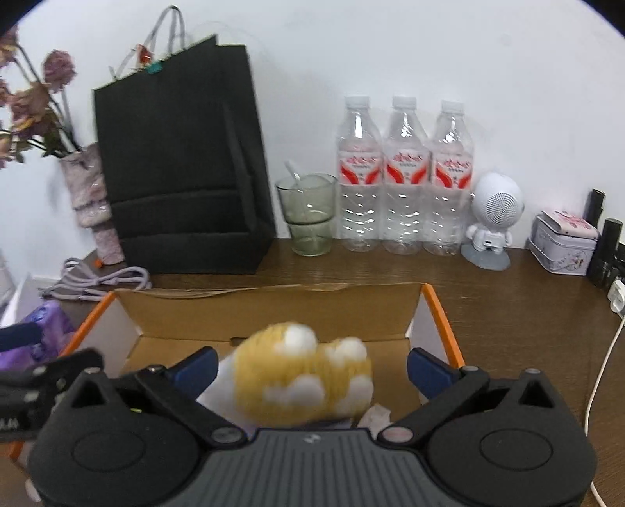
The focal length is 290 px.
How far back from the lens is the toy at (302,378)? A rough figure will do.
About 14 cm from the camera.
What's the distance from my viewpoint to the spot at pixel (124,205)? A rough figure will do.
38 cm.
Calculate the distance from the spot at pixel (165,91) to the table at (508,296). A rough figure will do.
The distance is about 52 cm.
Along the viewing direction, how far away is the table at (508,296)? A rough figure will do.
It's about 32 cm away.
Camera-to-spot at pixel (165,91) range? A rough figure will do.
Somewhere near 28 cm.
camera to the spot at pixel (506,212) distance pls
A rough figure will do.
I'd say 32 cm.
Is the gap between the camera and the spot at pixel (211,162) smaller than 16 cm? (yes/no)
No
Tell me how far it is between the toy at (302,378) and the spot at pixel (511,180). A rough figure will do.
38 cm
